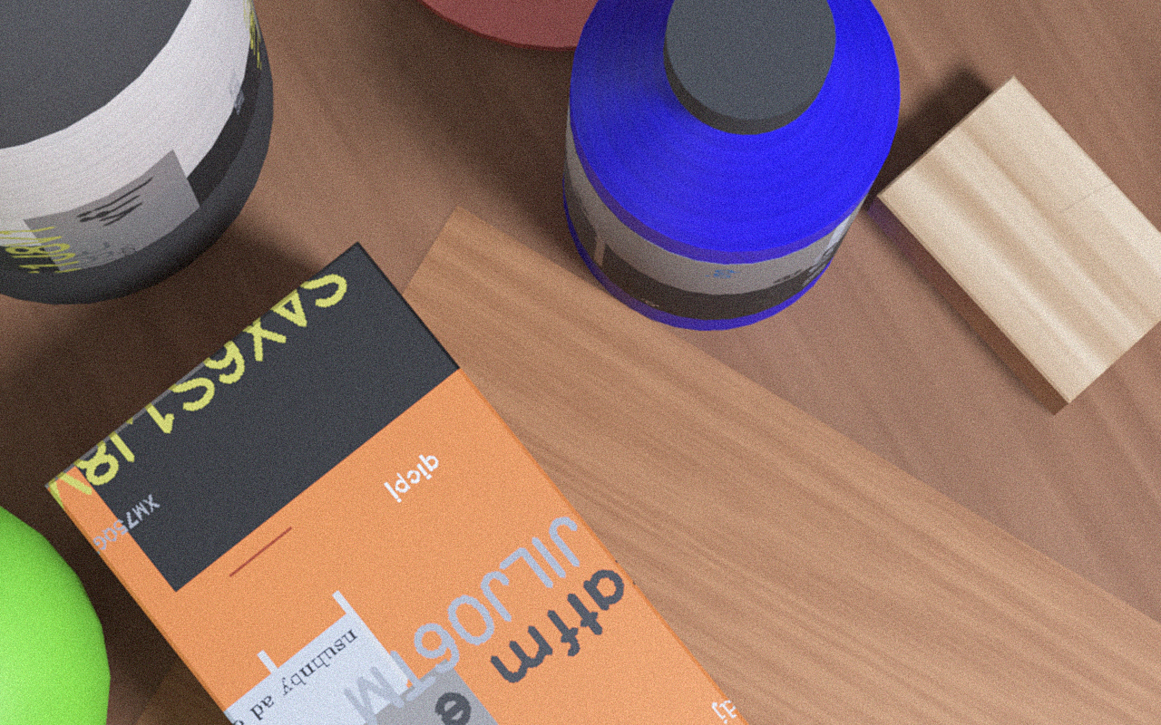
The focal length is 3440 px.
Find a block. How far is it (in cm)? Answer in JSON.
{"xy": [1029, 244], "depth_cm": 72.0}
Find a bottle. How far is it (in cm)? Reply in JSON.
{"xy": [723, 149], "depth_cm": 62.4}
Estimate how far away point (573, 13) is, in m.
0.742
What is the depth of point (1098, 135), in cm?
74.5
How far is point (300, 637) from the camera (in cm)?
66.1
